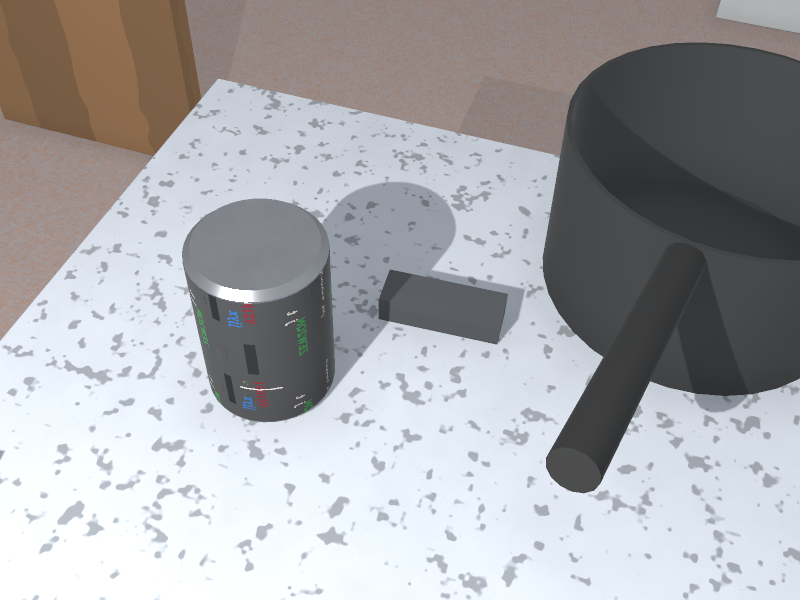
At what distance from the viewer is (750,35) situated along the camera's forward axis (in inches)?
98.26

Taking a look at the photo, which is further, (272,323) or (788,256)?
(788,256)

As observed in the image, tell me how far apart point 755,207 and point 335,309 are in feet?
1.024

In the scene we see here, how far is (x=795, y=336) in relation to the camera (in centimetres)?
48.6

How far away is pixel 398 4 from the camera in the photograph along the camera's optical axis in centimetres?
255.6

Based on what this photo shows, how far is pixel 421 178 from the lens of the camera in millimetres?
649

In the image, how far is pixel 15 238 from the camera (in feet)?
6.162

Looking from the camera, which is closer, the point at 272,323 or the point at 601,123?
the point at 272,323

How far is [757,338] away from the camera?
0.482 metres

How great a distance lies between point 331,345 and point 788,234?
0.338m

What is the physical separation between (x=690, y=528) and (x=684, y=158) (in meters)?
0.282

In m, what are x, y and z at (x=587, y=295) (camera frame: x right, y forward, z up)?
(0.111, 0.523, 0.003)

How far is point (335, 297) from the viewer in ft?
1.864

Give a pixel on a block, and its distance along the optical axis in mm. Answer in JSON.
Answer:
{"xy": [442, 306], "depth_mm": 540}

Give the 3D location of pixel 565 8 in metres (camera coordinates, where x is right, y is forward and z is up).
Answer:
(0.482, 2.567, 0.848)

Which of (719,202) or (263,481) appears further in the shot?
(719,202)

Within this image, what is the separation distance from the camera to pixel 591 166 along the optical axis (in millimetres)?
612

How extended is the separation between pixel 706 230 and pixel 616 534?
0.818 ft
